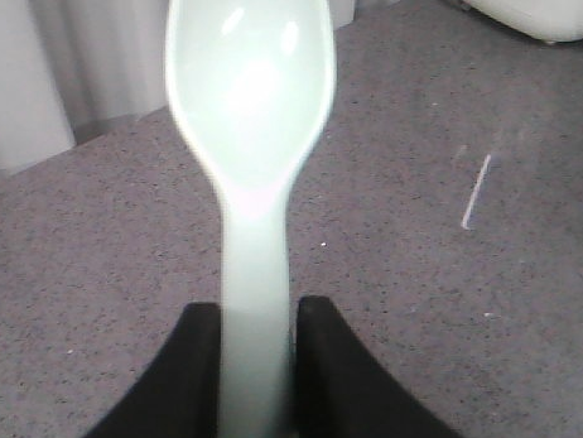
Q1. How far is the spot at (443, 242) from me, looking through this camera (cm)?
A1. 55.4

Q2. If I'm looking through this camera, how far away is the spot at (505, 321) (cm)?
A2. 50.9

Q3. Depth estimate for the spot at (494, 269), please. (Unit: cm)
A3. 53.7

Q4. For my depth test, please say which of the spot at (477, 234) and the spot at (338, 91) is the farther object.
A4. spot at (338, 91)

